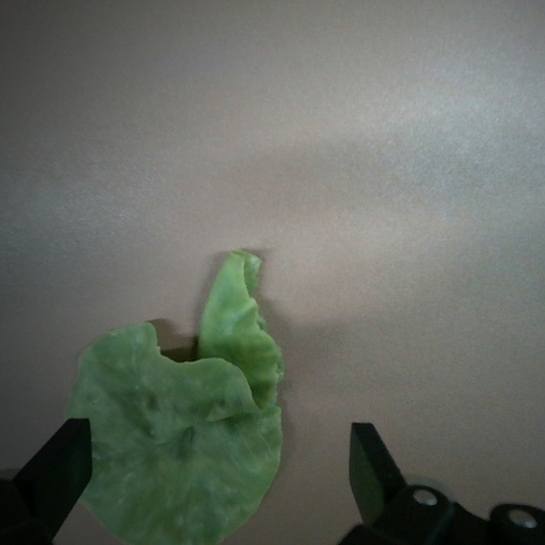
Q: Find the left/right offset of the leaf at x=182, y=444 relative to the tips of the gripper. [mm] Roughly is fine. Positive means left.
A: 21
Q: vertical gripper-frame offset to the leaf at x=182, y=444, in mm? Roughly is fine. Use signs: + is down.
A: 21
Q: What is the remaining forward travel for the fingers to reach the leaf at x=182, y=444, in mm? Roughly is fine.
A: 43
